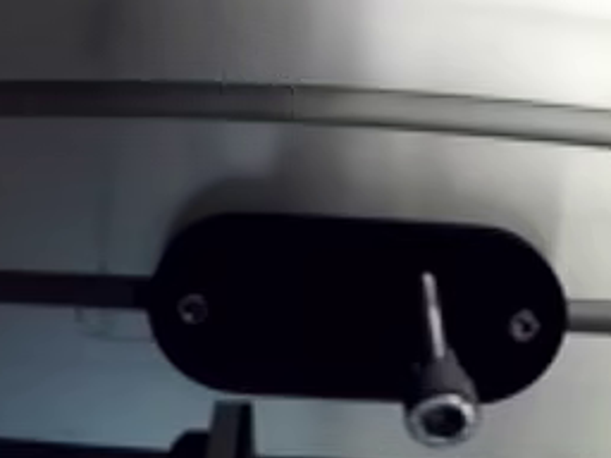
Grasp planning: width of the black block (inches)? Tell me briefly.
roughly 1.8 inches
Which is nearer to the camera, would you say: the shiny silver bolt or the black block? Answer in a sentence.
It looks like the shiny silver bolt is nearer.
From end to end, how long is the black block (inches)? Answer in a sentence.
I'd put the black block at 4.2 inches.
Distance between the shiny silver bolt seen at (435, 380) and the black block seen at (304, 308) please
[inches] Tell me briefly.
Looks like 1.8 inches.
